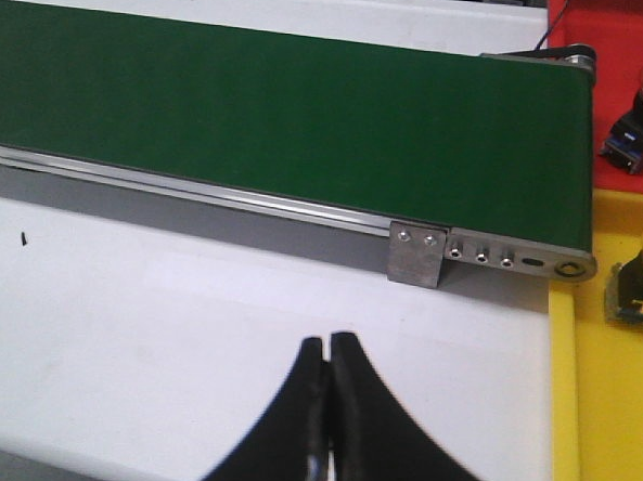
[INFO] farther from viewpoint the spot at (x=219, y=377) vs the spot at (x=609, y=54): The spot at (x=609, y=54)
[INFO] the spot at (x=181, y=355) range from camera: 34.8 cm
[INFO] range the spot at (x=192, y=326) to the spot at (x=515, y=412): 20.8 cm
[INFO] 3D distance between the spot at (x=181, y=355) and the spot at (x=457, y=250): 18.6 cm
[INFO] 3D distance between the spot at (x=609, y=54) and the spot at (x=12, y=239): 51.5 cm
